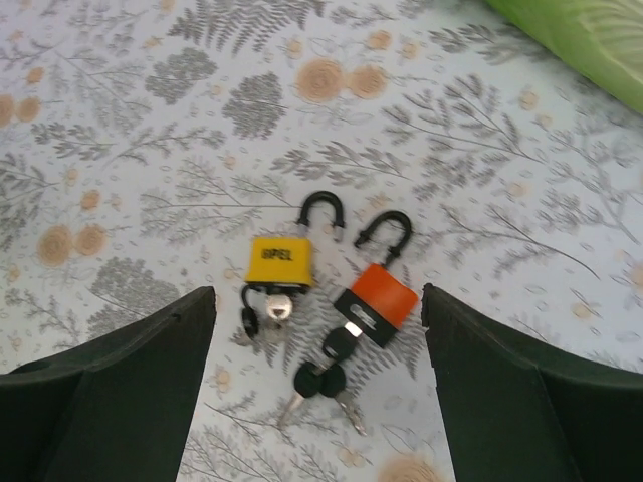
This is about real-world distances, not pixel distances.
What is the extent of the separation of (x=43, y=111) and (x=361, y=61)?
1.088ft

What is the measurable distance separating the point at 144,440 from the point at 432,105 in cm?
28.7

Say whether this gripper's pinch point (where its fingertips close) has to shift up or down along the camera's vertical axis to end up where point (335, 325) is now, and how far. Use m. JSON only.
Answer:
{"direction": "down", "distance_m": 0.039}

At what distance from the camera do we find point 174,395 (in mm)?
109

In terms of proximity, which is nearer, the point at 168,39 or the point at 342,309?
the point at 342,309

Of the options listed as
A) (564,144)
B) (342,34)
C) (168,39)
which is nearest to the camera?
(564,144)

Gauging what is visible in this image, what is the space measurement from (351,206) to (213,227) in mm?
117

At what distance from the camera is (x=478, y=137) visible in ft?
0.940

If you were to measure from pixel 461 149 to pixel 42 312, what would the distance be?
1.272ft

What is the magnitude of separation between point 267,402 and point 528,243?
0.708 ft

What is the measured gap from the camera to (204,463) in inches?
11.56

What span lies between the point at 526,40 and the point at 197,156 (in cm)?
27.8

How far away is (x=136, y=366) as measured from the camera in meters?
0.086

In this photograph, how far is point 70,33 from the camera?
0.416 meters

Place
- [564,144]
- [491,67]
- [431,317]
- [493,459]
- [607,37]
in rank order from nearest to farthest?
1. [493,459]
2. [431,317]
3. [607,37]
4. [564,144]
5. [491,67]

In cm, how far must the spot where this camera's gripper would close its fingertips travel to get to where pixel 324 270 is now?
14.8

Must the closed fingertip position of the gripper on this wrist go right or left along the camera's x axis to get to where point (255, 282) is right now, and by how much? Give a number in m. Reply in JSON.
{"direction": "left", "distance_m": 0.045}

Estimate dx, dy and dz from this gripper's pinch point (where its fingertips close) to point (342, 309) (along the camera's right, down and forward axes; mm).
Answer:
(15, 24, 116)

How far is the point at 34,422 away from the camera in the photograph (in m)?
0.057

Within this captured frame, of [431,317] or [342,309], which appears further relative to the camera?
[342,309]

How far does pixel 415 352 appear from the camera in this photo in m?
0.271

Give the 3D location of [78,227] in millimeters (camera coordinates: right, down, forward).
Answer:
(-227, -17, 365)

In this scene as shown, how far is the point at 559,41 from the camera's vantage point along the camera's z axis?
0.827 ft

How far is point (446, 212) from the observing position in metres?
0.283

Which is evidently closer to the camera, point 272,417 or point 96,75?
point 272,417

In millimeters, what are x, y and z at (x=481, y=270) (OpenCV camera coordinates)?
(109, 17, 269)

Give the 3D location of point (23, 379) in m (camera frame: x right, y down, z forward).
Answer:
(-0.046, 0.021, 0.061)
